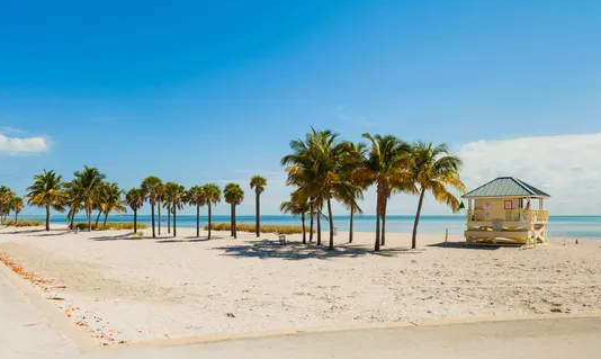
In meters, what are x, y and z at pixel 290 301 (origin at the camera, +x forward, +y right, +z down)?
(10.66, -0.25, 3.17)

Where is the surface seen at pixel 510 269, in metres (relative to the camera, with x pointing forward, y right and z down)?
(17.60, 8.93, 3.84)

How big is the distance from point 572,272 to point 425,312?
10454 millimetres

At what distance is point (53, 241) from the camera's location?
118ft

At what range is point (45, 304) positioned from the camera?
8.43 metres

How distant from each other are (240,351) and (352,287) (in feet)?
25.5

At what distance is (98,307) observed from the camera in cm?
945

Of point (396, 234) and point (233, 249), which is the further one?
point (396, 234)

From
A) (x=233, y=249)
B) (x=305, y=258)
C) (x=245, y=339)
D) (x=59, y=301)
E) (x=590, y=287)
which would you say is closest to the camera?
(x=245, y=339)

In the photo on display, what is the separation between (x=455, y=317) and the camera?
28.3ft

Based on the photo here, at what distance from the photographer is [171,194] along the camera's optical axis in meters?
43.8

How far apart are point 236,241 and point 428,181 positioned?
651 inches

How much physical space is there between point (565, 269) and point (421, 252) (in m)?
9.07

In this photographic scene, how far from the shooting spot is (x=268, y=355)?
218 inches

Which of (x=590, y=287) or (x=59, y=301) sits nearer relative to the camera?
(x=59, y=301)

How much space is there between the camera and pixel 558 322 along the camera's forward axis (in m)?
7.30

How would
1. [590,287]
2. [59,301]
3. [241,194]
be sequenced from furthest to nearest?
[241,194] → [590,287] → [59,301]

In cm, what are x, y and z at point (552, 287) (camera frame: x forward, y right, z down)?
(1273, 773, 333)

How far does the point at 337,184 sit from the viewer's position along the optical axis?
2682 cm

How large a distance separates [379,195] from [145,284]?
18.2 meters

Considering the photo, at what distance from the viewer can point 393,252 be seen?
83.5 feet

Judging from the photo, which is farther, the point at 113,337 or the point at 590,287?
the point at 590,287

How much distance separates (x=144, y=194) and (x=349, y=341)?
143ft
